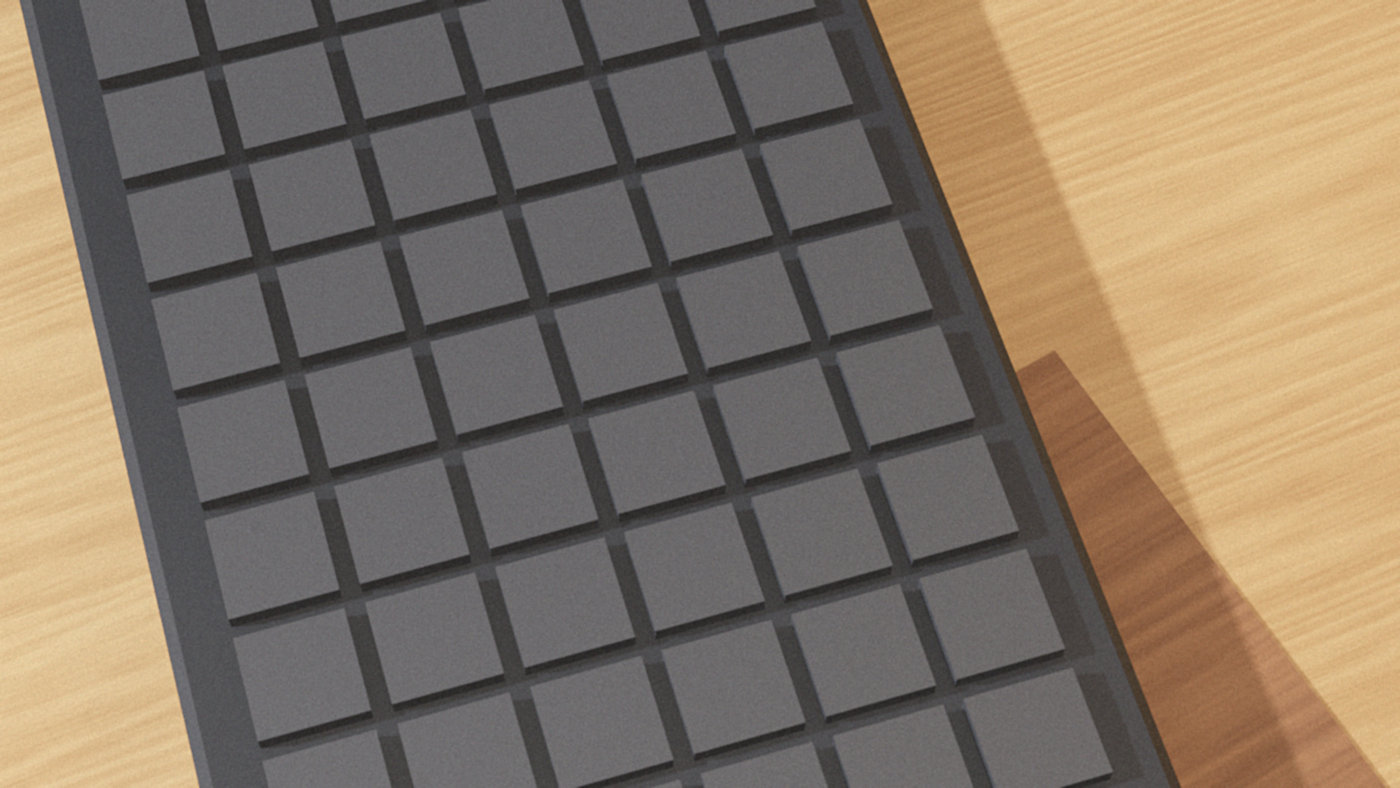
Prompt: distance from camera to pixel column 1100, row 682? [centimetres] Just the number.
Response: 39.7

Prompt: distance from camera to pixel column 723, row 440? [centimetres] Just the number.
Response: 41.5

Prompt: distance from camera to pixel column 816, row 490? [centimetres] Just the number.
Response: 40.8

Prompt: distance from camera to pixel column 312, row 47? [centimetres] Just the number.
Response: 44.4

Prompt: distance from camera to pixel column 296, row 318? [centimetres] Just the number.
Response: 42.1

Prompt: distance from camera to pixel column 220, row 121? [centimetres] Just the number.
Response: 44.1

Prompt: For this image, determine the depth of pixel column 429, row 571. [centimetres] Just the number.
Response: 40.4

